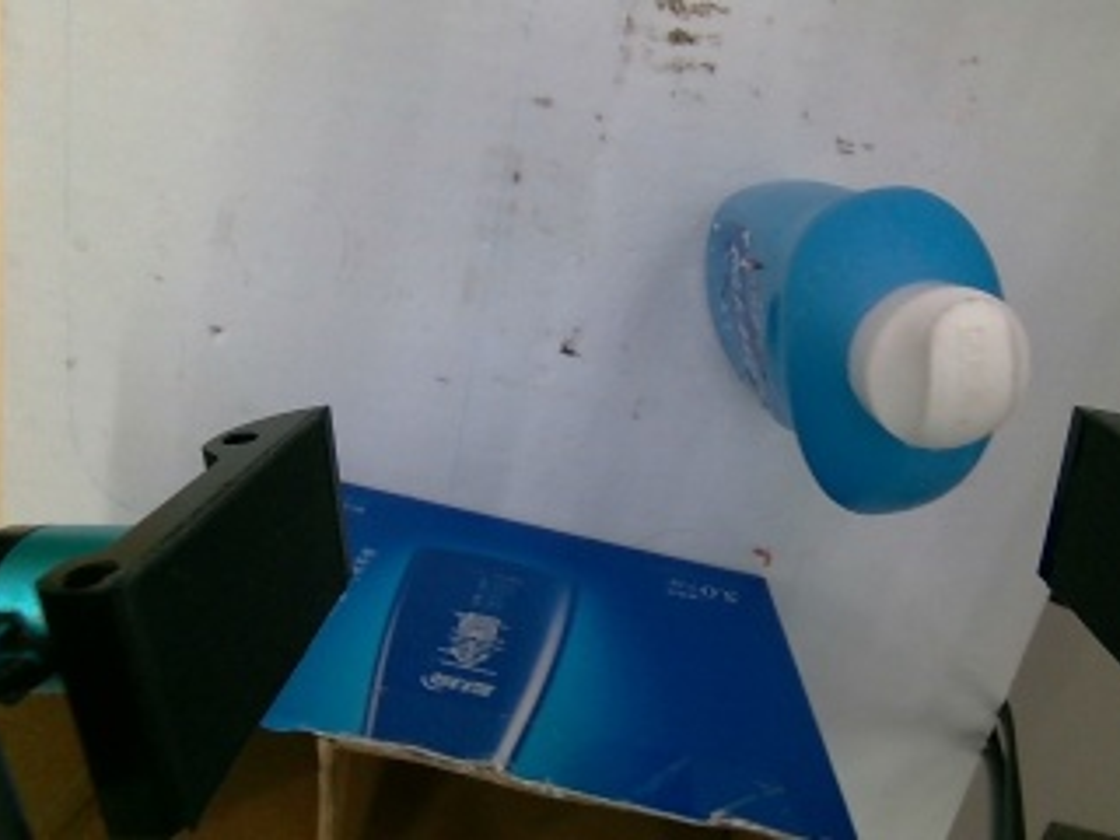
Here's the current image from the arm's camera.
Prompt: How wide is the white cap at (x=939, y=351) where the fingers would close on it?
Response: 1.2 inches

